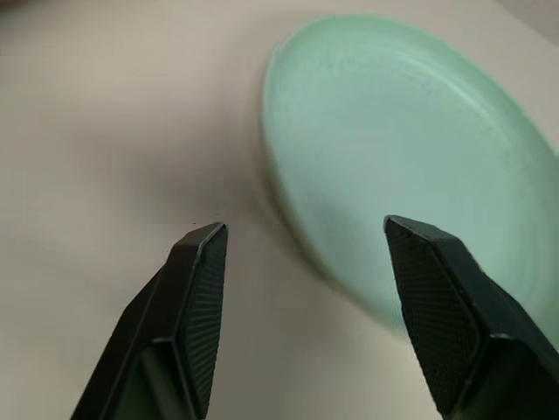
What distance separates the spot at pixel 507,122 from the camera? Approximately 24.2 cm.
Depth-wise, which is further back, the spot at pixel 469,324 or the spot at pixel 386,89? The spot at pixel 386,89.
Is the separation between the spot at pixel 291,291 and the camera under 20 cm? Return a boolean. True
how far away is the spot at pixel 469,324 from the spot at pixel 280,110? Approximately 13.1 cm.
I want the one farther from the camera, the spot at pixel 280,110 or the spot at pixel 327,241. The spot at pixel 280,110.
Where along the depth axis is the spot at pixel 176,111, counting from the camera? Approximately 15.4 cm.
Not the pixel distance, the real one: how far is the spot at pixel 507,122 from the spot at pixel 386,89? Approximately 10.1 cm.
